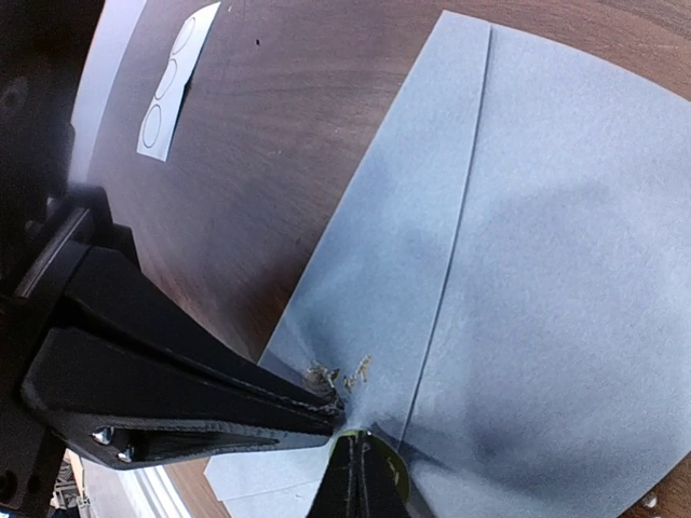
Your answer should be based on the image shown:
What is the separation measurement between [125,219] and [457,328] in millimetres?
276

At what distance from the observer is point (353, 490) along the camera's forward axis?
0.07 meters

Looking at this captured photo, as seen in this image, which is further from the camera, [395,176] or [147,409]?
[395,176]

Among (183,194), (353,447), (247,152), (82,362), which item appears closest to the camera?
(82,362)

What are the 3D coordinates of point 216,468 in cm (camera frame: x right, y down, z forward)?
(-6.3, 10.0, 14.4)

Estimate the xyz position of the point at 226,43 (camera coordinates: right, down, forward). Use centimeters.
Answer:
(-7.0, -12.0, 17.5)

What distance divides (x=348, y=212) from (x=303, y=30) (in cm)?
8.6

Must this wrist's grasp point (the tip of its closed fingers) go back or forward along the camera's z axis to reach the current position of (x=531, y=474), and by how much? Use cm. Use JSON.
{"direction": "back", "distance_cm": 2.8}

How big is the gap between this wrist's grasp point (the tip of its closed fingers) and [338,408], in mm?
15

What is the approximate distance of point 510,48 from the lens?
76mm

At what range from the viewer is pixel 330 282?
108mm

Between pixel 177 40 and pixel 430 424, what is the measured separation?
0.30 meters

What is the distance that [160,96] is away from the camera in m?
0.23

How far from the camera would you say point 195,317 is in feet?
0.54

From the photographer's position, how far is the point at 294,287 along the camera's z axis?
12.0cm

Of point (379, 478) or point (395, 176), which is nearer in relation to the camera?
point (379, 478)

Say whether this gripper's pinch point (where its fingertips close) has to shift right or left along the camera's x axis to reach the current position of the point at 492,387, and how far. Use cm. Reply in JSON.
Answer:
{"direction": "right", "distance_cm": 3.0}

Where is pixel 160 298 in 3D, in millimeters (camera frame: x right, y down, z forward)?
(-49, 11, 85)

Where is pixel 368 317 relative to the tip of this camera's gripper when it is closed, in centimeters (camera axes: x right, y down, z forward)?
(0.3, -3.8, 0.5)

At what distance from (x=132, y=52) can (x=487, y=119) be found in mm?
475

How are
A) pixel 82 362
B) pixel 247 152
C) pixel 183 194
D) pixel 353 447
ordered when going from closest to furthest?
pixel 82 362 < pixel 353 447 < pixel 247 152 < pixel 183 194

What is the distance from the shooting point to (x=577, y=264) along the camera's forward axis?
0.06 meters

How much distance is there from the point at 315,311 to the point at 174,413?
0.05m

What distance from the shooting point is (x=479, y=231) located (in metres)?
0.08

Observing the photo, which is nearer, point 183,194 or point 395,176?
point 395,176

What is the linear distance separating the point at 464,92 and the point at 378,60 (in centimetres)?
3.6

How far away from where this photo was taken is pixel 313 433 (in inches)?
3.52
